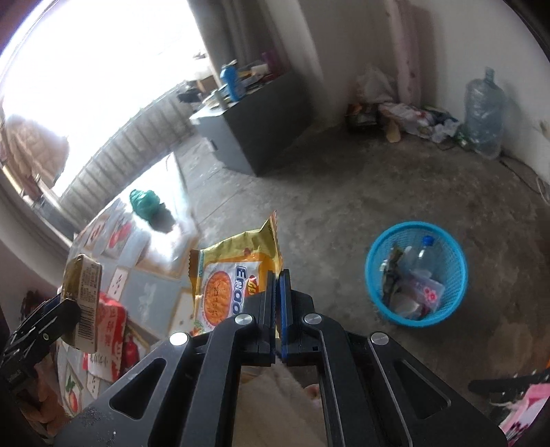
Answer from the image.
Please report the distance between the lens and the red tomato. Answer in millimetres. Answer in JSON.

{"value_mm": null}

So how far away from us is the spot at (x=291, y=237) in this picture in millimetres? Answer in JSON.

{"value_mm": 796}

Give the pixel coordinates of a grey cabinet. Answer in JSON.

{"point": [261, 127]}

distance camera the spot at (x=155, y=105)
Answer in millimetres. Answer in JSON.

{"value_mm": 1617}

